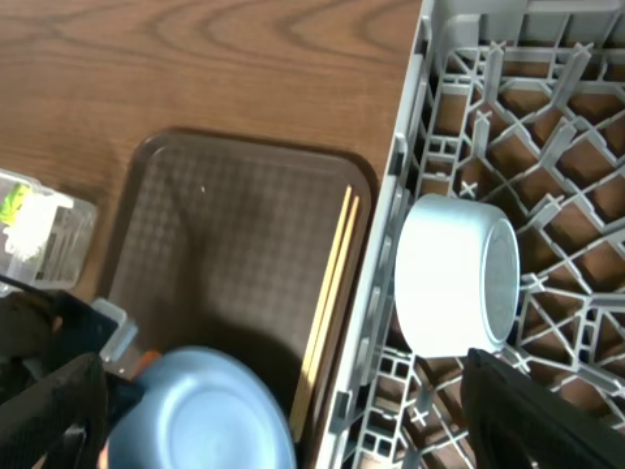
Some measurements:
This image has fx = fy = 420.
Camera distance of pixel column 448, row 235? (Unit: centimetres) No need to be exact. 26 cm
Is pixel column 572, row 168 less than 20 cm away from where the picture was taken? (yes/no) no
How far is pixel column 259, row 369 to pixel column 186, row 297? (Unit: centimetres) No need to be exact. 11 cm
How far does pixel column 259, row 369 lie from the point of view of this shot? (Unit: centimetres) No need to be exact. 42 cm
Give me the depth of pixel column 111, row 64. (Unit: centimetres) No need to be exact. 56 cm
